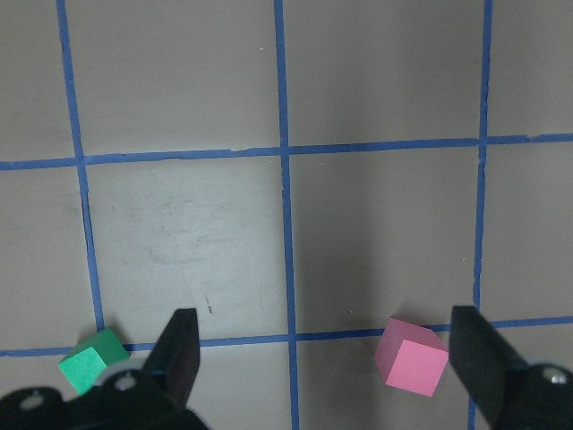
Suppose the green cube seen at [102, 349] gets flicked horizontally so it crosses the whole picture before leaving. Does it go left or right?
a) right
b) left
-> a
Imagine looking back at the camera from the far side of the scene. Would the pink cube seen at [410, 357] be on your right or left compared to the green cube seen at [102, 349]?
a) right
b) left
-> b
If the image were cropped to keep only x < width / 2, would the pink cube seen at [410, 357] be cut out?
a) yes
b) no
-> a
